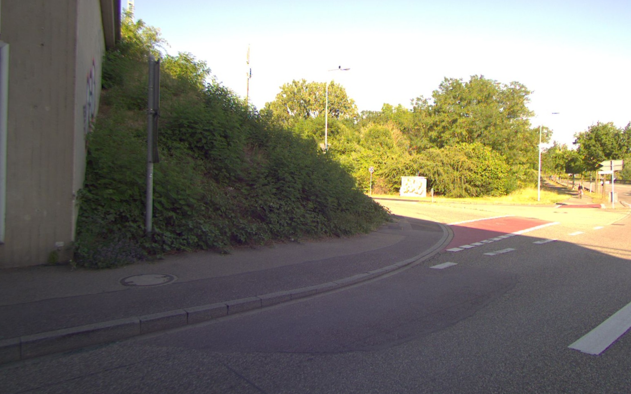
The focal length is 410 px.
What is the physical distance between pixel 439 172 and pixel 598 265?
34888 millimetres

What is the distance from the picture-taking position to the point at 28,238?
6.18m

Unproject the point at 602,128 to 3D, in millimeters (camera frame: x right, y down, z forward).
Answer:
(30028, -6920, 41387)

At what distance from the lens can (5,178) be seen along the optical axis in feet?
19.5

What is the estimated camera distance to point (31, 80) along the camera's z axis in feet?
20.0

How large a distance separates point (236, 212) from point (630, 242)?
35.4 feet

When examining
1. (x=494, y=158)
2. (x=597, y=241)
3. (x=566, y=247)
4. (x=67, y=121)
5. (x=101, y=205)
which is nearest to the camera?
(x=67, y=121)

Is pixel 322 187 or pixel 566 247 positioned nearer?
pixel 566 247

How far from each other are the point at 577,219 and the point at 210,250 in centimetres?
1686

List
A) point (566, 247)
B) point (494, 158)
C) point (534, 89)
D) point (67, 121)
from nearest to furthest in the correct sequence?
point (67, 121), point (566, 247), point (494, 158), point (534, 89)

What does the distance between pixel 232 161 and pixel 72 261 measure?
5.20 m

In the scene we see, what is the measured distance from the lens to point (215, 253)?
7.42m

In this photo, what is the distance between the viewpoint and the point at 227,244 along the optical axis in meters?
7.97

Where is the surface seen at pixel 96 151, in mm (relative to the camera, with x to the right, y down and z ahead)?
(-4423, -888, 8338)

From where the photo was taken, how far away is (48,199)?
6.29m

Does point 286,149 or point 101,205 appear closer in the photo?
point 101,205

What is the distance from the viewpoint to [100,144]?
870cm

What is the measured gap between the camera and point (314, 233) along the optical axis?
33.0ft

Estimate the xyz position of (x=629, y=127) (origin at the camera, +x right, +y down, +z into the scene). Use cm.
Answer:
(3156, -670, 3964)

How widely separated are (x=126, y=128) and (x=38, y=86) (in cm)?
497

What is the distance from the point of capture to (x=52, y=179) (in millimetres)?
6310

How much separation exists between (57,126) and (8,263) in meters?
2.03

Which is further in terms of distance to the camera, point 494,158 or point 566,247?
point 494,158
